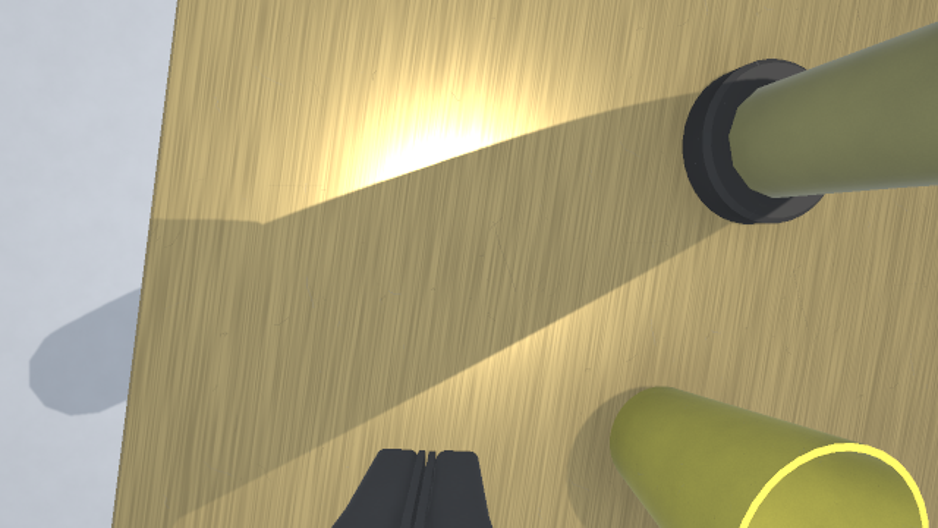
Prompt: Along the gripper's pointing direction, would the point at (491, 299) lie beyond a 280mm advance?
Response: No.

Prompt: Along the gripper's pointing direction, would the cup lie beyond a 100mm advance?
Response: No.

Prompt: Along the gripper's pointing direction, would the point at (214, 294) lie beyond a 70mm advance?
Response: Yes.

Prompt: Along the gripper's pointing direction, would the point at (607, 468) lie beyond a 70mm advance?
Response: Yes.

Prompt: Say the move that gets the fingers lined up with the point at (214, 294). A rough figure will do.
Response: About 113mm to the left and 21mm up.

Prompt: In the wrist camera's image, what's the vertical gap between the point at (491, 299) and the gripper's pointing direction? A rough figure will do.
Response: Moving 13mm up aligns it.

